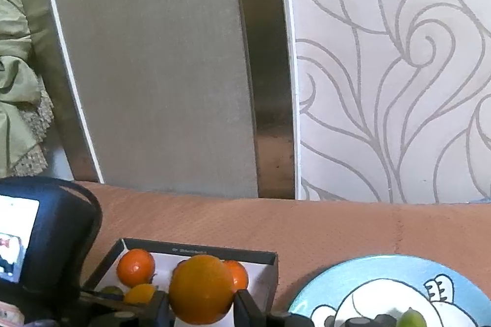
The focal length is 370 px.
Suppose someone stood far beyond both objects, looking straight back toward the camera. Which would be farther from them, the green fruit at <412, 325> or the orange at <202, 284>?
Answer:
The orange
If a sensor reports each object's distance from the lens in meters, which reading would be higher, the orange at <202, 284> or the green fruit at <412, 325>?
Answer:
The green fruit
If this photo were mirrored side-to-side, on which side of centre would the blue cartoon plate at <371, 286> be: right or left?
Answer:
Left
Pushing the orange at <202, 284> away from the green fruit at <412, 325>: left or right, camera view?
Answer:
Left
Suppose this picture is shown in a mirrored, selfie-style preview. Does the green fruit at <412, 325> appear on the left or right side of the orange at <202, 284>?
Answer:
Left
